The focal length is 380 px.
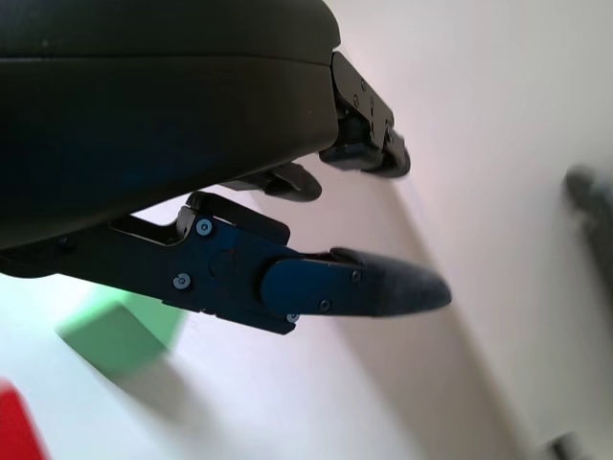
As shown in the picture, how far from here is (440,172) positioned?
55.3cm

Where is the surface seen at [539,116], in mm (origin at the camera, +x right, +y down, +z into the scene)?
(332, -156, 528)

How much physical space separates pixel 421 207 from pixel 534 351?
340 mm

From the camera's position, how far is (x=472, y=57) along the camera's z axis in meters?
0.50

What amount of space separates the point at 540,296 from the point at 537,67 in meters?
0.36

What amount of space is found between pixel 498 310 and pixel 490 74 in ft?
1.21

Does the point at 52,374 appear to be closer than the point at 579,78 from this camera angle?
Yes

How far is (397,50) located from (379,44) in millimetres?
25

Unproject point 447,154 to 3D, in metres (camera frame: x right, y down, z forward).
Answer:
(0.207, -0.104, 0.545)

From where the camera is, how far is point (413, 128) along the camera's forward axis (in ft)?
1.75

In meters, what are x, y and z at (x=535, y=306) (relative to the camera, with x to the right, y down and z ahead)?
(0.383, 0.132, 0.619)

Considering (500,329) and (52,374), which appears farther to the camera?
(500,329)

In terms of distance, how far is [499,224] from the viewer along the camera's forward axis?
57.9 cm

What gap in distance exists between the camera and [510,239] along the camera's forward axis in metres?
0.59

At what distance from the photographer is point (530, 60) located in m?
0.50

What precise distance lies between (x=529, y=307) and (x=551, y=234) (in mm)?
127

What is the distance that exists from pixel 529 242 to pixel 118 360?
593 millimetres

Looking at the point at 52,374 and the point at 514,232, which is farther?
the point at 514,232

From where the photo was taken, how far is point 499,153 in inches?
21.48

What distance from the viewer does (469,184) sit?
0.56 metres

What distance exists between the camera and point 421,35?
49.3cm
